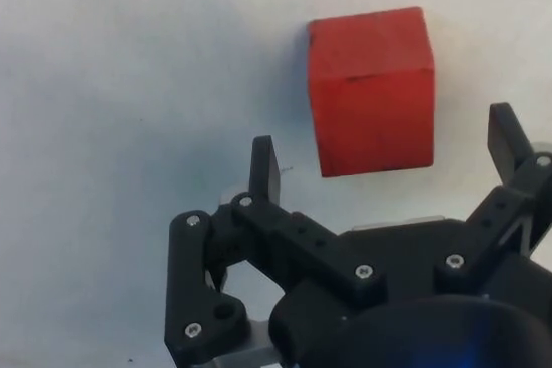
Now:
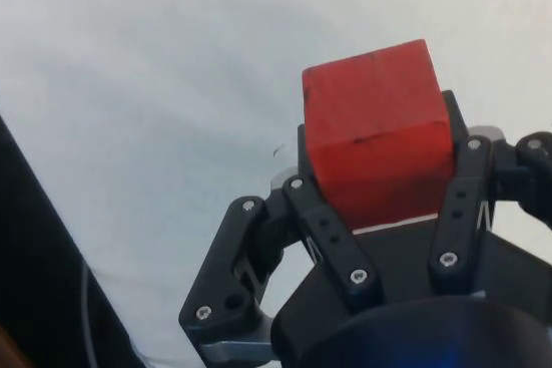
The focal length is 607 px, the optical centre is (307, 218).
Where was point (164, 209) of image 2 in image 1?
[79, 252]
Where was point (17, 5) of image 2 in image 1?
out of view
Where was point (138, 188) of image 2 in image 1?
[38, 217]
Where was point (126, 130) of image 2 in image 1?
[24, 121]
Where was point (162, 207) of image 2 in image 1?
[76, 249]
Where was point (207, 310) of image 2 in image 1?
moved
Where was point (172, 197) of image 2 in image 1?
[94, 234]
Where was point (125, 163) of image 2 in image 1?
[18, 177]
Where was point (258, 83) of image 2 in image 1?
[268, 60]
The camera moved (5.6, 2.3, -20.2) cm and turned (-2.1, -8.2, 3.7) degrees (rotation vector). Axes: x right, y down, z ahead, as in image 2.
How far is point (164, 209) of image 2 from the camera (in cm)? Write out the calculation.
In image 1: (79, 252)
Lens distortion: small
With the camera's turn undone = (79, 252) rotated by (2.1, 8.2, -3.7) degrees = (176, 240)
Shift in y = 240 − 209 = 31 px
Pixels from centre = 240 − 218 = 22 px
Depth = (focal length × move down − pixels from centre × move ahead) ÷ shift = (607 × 2.3 − 22 × (-20.2)) ÷ 31 = (1396.1 − (-444.4)) ÷ 31 = 1840.5 ÷ 31 = 59.4 cm
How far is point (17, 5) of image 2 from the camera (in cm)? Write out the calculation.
In image 1: out of view, so can't triangulate
Depth ≈ 45.0 cm
